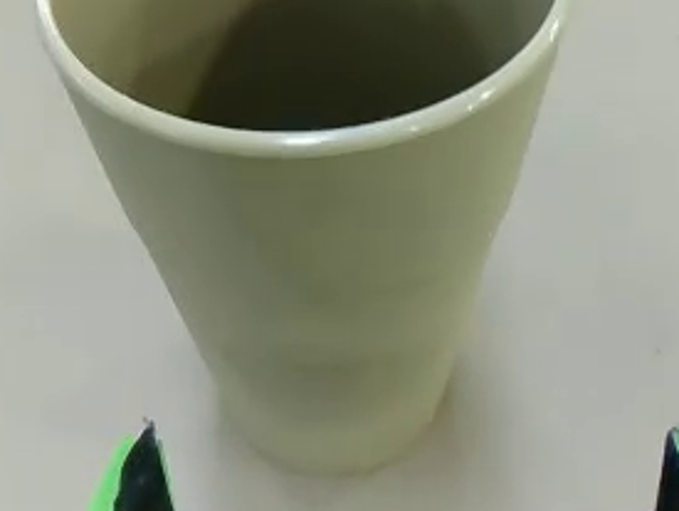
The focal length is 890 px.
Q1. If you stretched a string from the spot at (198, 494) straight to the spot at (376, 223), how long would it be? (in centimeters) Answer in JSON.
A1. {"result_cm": 14.5}

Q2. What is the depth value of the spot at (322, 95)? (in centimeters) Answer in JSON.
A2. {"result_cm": 21.3}

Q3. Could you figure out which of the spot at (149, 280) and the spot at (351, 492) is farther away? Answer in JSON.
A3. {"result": "spot at (149, 280)"}

